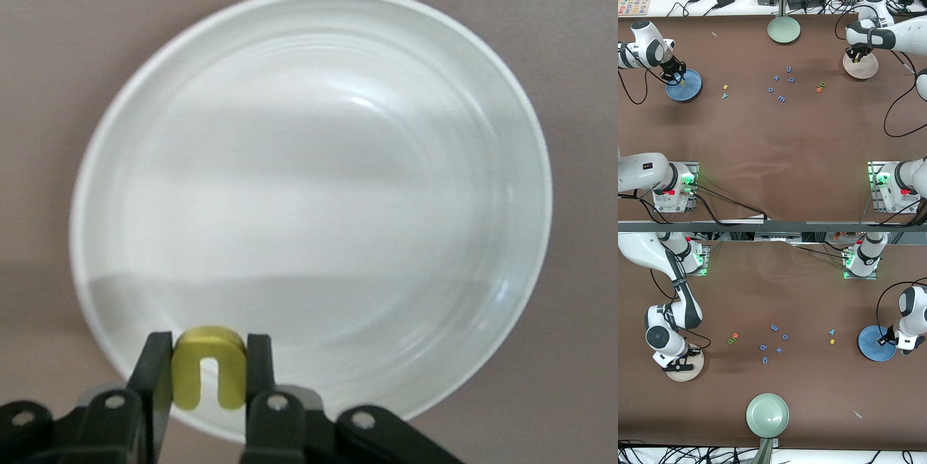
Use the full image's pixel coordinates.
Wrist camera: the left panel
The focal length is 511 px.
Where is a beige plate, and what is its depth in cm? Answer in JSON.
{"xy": [321, 192], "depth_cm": 22.3}
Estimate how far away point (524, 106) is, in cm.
20.1
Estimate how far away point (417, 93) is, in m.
0.212
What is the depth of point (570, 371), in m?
0.268
